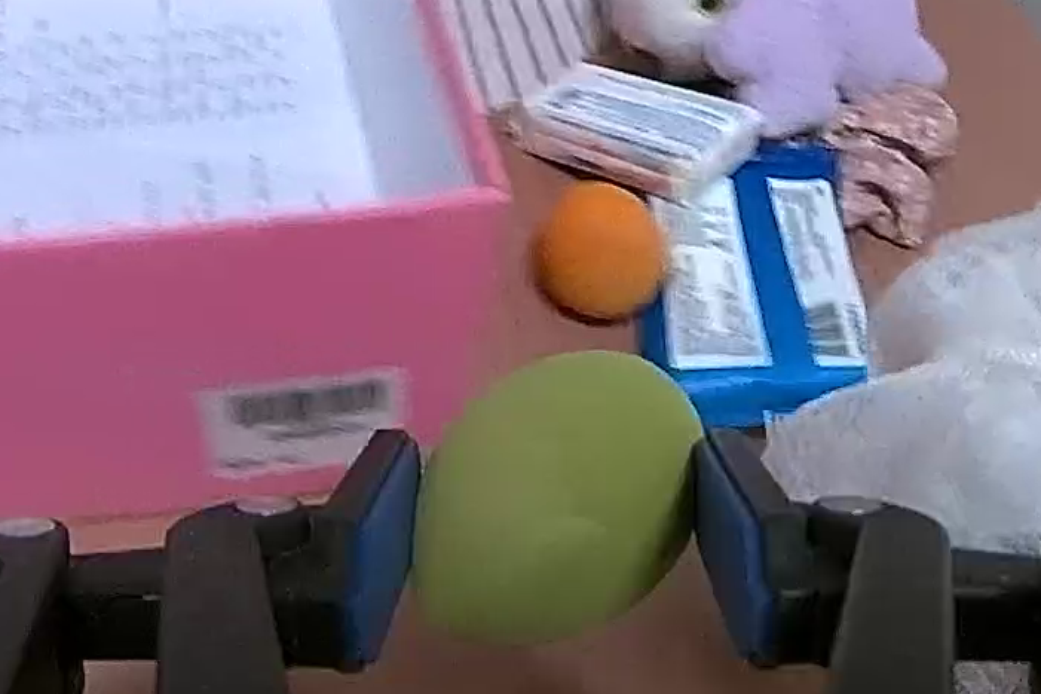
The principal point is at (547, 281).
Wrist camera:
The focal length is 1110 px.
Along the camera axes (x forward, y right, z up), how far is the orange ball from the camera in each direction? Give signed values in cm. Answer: (33.5, 1.8, -1.6)
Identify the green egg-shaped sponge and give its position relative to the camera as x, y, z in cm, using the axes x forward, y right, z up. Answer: (13.5, 0.1, -3.7)
